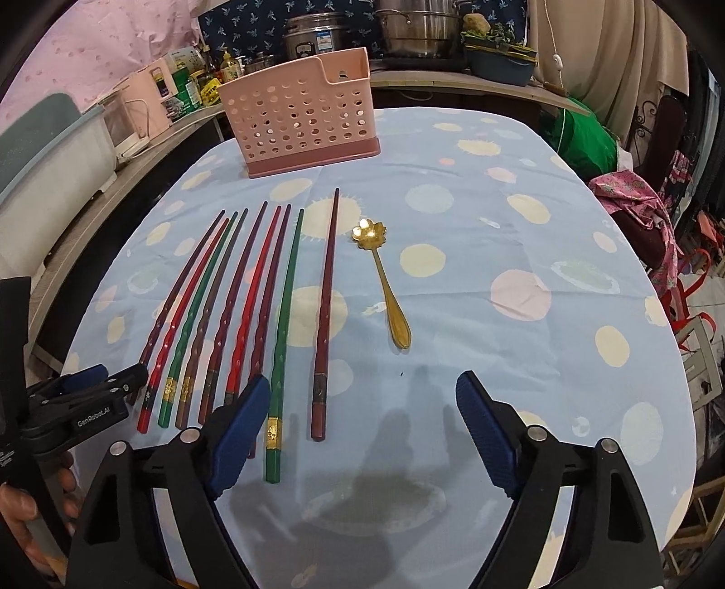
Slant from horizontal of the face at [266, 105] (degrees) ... 89°
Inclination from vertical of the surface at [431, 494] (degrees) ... 90°
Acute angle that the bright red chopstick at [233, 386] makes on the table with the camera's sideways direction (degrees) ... 90°
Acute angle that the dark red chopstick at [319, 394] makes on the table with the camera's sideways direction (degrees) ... 87°
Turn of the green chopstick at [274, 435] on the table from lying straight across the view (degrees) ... 87°
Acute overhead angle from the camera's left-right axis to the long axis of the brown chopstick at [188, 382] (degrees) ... 73°
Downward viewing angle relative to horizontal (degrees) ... 53°
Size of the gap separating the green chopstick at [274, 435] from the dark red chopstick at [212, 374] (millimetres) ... 24mm
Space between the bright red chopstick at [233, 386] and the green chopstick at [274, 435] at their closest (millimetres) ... 23mm
